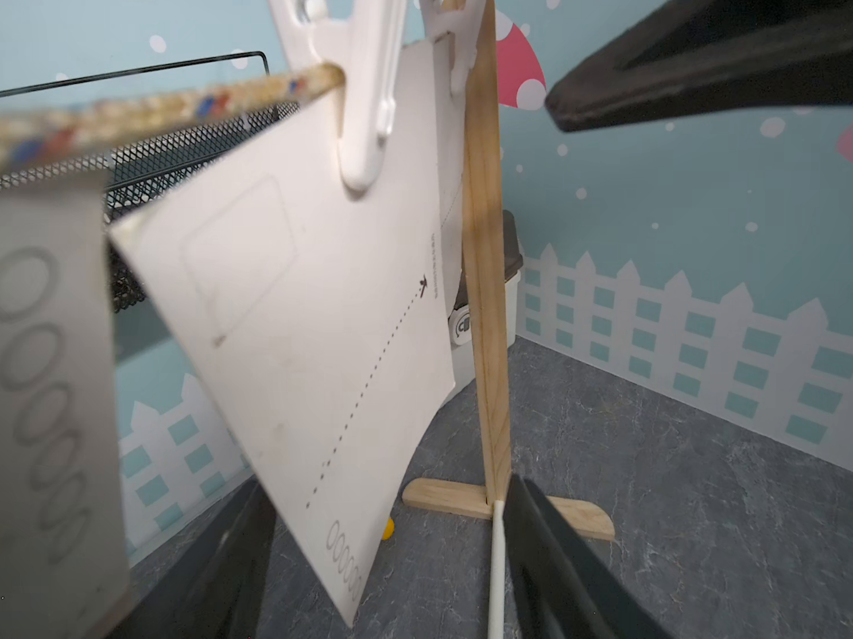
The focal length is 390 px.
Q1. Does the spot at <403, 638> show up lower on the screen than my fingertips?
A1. Yes

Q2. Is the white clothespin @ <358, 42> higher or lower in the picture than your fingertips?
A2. Higher

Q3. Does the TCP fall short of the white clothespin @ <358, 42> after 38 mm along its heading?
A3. No

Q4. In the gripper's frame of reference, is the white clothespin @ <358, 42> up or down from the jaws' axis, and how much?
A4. 93 mm up

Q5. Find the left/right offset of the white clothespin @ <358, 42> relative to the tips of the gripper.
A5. 5 mm to the left

